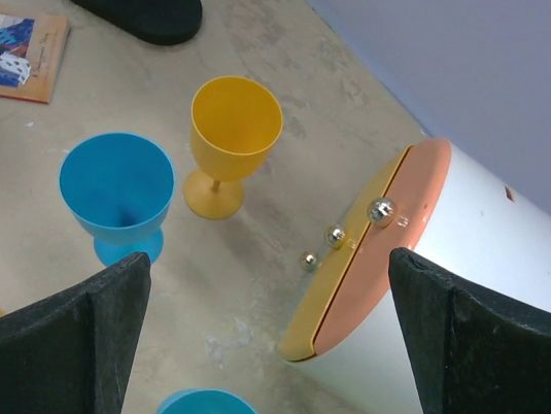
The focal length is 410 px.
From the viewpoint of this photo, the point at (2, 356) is 6.7 centimeters away.
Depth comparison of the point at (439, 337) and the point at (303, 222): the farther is the point at (303, 222).
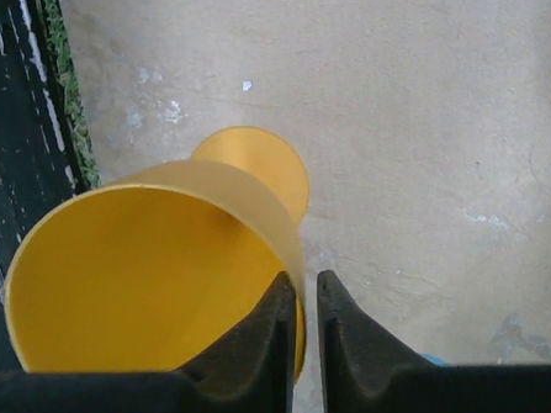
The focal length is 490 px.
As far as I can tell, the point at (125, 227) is 17.5 centimeters from the camera.
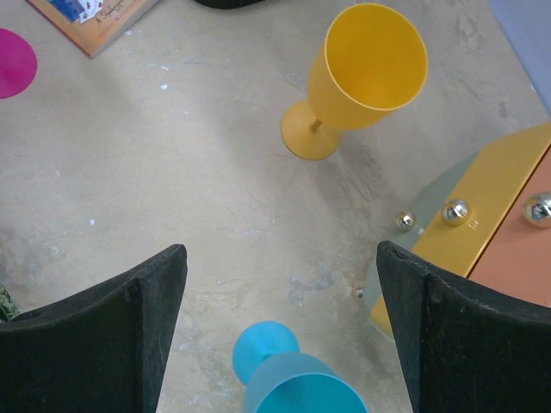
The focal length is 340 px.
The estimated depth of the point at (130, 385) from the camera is 9.5 centimeters.
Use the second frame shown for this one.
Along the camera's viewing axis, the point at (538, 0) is 24.5 centimeters out.
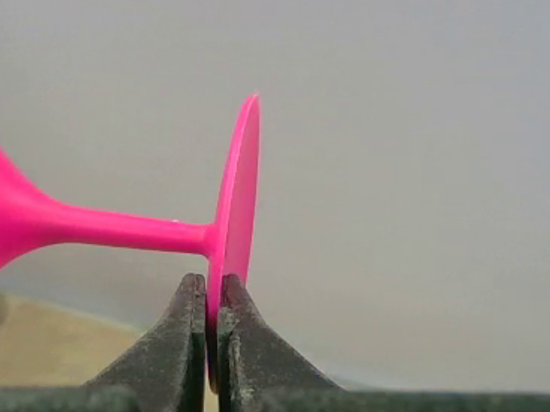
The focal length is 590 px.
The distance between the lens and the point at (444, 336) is 63.5 centimeters.
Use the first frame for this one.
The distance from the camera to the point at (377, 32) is 64.4 centimeters.
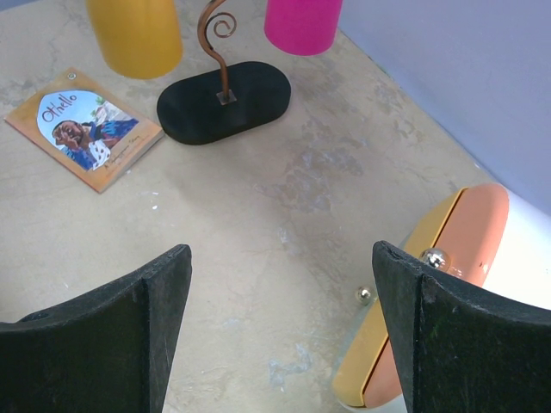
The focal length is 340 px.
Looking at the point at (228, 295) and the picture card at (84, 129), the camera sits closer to the point at (228, 295).
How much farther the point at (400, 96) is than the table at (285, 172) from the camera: 9.2 centimeters.
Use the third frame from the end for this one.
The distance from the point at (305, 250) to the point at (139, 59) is 28.2 centimeters.
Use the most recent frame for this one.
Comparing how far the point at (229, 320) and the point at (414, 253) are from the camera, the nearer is the point at (414, 253).
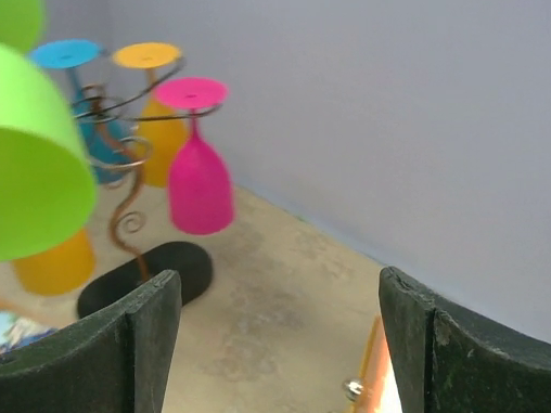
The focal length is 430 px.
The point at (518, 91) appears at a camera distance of 49.4 centimeters.
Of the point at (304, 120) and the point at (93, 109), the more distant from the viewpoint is the point at (304, 120).
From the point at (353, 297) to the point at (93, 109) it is 45.8 centimeters.
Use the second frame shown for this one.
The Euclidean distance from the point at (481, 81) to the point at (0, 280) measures 31.8 centimeters.
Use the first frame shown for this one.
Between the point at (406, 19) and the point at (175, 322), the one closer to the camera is the point at (175, 322).
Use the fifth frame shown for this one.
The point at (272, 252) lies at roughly 46.2 centimeters from the camera.
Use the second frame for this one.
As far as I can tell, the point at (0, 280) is 32.0 centimeters from the camera.
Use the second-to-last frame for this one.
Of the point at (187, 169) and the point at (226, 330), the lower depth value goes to the point at (226, 330).
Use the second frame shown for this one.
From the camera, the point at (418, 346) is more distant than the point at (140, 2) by 4.4 centimeters.
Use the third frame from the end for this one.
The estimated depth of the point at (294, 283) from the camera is 63.8 centimeters.
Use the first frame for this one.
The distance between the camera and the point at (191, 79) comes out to 56.2 centimeters.
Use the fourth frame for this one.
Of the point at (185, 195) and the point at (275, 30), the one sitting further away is the point at (185, 195).
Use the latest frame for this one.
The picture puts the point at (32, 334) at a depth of 57.8 centimeters.
